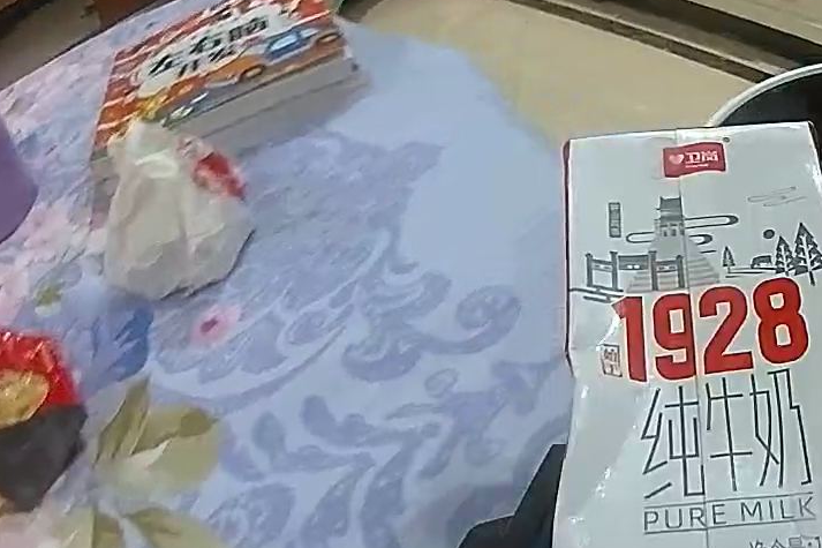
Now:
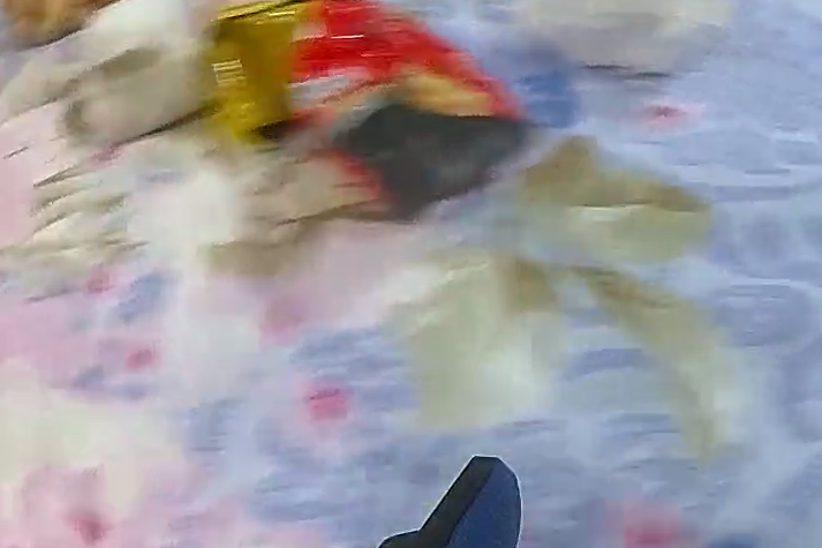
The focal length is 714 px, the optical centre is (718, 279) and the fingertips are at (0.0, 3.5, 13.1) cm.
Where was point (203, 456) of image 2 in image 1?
out of view
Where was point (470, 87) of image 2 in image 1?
[37, 383]
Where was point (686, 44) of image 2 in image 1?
[215, 251]
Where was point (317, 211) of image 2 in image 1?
out of view
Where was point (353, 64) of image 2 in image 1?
out of view
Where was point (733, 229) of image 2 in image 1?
[236, 437]
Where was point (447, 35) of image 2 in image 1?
[48, 319]
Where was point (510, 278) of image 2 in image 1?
[94, 536]
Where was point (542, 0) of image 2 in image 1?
[109, 252]
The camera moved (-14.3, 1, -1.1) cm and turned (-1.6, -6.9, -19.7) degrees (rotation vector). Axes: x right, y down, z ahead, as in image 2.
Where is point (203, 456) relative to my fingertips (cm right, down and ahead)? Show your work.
In image 1: out of view, so can't triangulate
Depth ≈ 13.9 cm
Right of the camera ≈ -12.8 cm
Down from the camera ≈ 4.4 cm
Offset = (right, down, depth) − fingertips = (-12.8, 4.4, 13.9) − (0.0, 3.5, 13.1) = (-12.8, 0.9, 0.8) cm
Would the fingertips close on that exact spot? no
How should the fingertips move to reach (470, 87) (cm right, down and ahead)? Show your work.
In image 1: (37, 383)
Lens distortion: too large to triangulate
Depth ≈ 18.9 cm
Right of the camera ≈ -7.0 cm
Down from the camera ≈ -5.5 cm
Offset = (right, down, depth) − fingertips = (-7.0, -5.5, 18.9) − (0.0, 3.5, 13.1) = (-7.0, -9.0, 5.8) cm
Would the fingertips close on that exact spot? no
